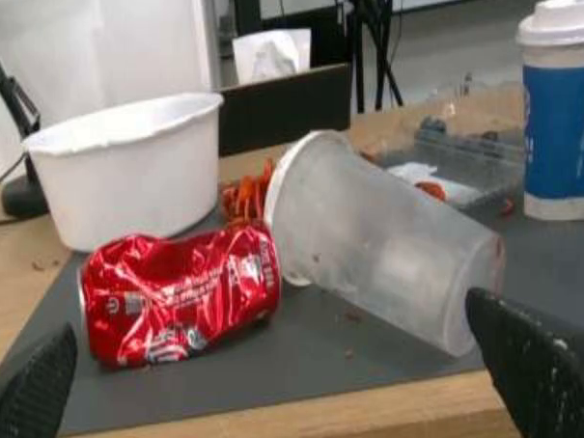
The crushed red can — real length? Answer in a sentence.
At full length, the crushed red can measures close to 13.1 cm.
